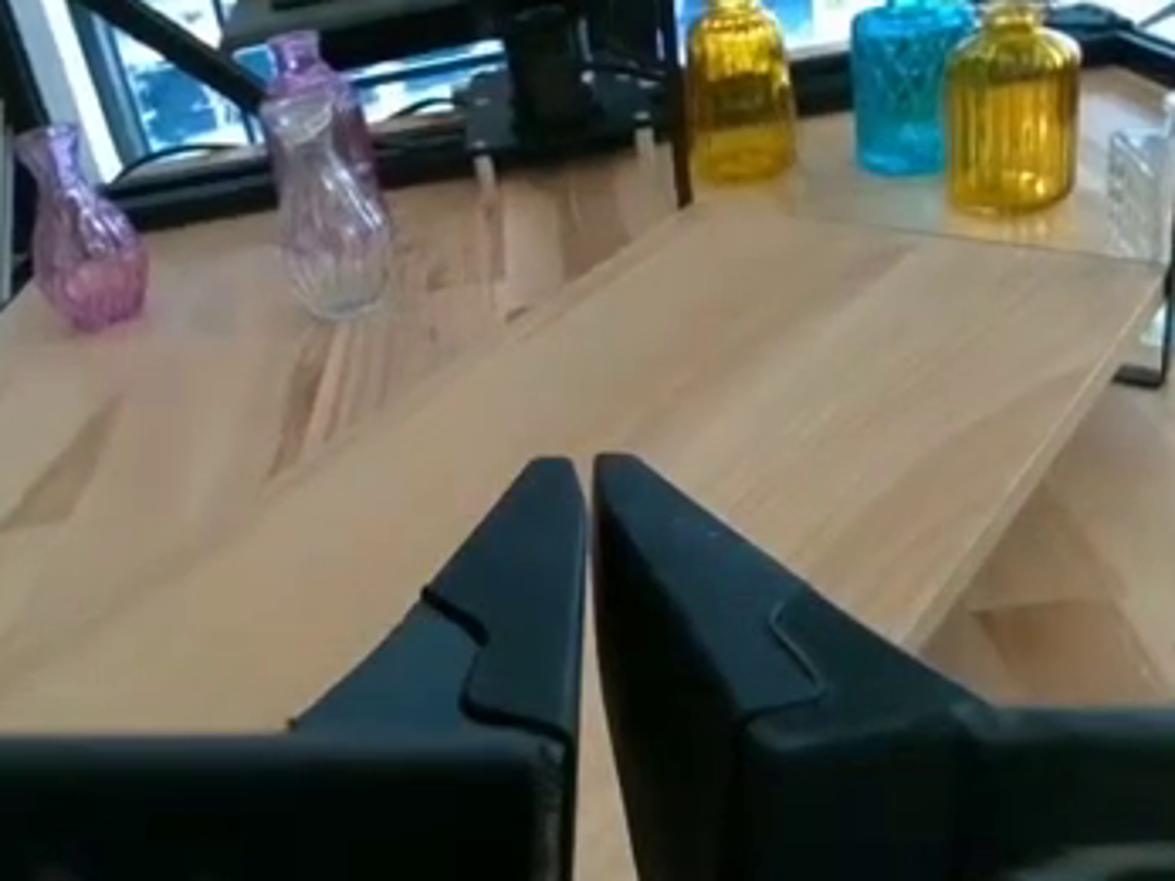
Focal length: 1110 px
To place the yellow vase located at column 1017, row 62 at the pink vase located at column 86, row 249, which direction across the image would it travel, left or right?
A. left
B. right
A
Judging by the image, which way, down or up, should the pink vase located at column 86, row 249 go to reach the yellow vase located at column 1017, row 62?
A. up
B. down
A
